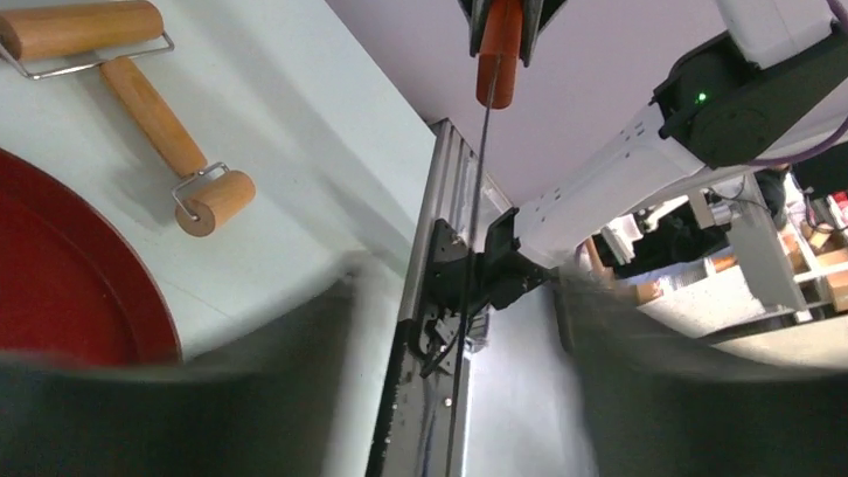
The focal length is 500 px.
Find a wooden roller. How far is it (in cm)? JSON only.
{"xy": [56, 32], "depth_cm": 30.8}
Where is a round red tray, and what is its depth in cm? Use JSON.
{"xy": [80, 310], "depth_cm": 28.8}
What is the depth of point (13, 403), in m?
0.035
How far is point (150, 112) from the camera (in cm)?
34.6
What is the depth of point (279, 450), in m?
0.073
